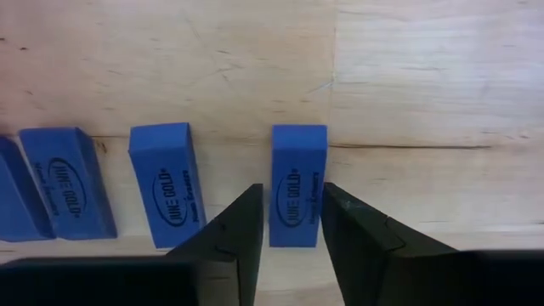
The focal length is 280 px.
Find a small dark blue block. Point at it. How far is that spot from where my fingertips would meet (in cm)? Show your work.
Where the fingertips would meet: at (297, 199), depth ≈ 10.9 cm
Small dark blue block: at (299, 140), depth ≈ 9.7 cm
Forward = object depth - fingertip depth = 9.7 - 10.9 = -1.2 cm
Right of the fingertips ≈ 0.0 cm
Down from the fingertips ≈ -2.2 cm
Straight-line distance = sqrt(forward^2 + right^2 + down^2) = sqrt((-1.2)^2 + 0.0^2 + (-2.2)^2) = 2.5 cm
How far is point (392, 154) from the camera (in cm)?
10.6
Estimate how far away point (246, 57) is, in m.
0.092
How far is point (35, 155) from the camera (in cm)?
9.7
